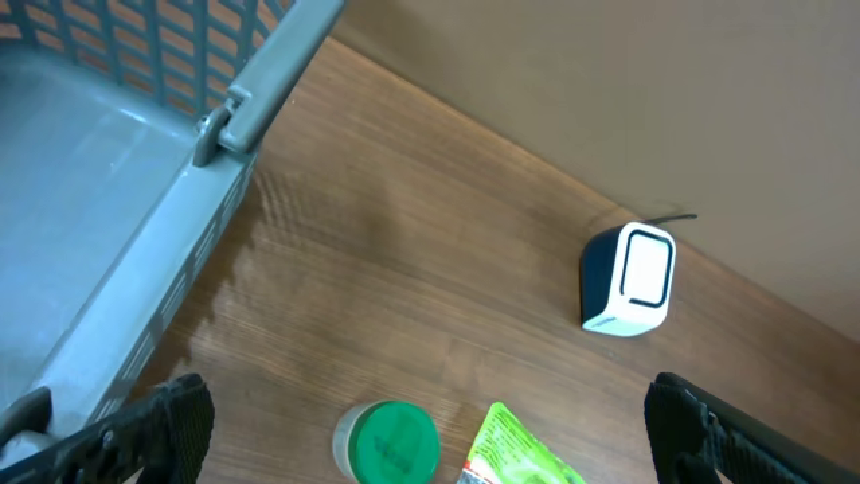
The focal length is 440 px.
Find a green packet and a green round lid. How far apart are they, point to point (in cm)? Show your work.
Green packet: pixel (508, 459), depth: about 41.4 cm
Green round lid: pixel (395, 449), depth: about 31.9 cm
Gap in the image plane: about 11.4 cm
Depth gap = 41.4 - 31.9 = 9.5 cm
Distance = sqrt(gap in the image plane^2 + depth gap^2) = sqrt(11.4^2 + 9.5^2) = 14.8 cm
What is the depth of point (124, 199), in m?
0.36
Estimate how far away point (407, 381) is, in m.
0.42
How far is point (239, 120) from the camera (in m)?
0.14
